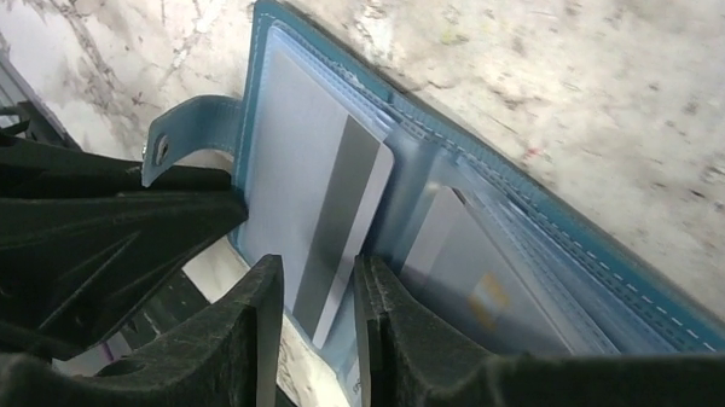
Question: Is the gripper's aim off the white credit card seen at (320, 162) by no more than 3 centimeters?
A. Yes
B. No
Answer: A

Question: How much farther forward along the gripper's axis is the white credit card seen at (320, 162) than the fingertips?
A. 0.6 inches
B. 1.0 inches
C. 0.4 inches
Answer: B

